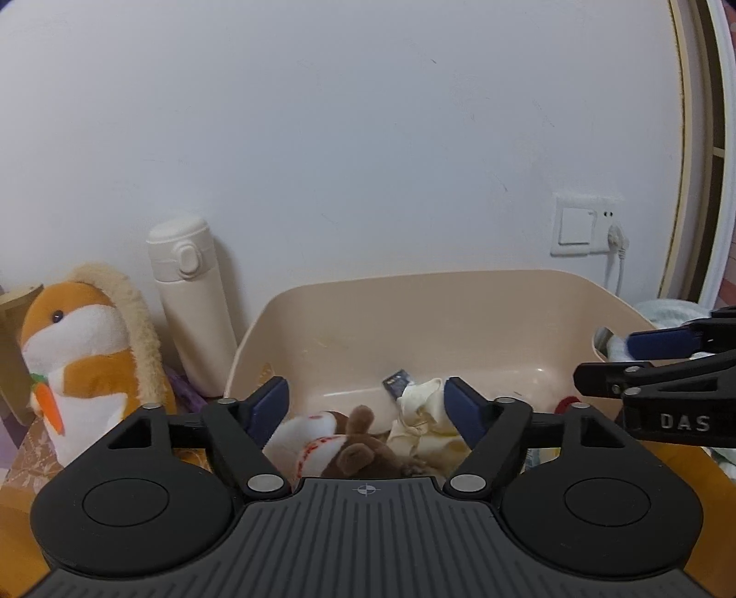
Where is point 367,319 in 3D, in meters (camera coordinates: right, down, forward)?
(0.000, 0.016, 0.305)

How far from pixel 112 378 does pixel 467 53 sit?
0.453 meters

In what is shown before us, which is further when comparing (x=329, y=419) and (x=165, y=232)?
(x=165, y=232)

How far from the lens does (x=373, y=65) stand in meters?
0.286

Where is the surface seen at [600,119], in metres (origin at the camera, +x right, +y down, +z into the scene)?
(0.336, -0.262, 0.359)

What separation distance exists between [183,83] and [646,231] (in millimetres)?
736

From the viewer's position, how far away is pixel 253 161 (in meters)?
0.304

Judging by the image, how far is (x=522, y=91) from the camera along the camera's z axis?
325mm

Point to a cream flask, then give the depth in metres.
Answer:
(193, 304), 0.282 metres

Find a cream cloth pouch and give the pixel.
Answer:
[423,419]

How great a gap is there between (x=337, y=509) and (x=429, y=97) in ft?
1.206

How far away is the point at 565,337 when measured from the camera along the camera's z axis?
0.309 meters

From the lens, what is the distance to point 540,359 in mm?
333

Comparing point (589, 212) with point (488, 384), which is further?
point (589, 212)

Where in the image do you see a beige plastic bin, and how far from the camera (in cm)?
(414,318), 31.0 cm

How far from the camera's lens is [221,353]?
318 millimetres

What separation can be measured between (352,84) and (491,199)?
0.208 metres

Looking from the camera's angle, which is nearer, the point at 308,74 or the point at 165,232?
the point at 165,232

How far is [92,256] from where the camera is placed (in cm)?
29.4

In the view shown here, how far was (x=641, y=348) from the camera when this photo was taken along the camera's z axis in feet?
0.579
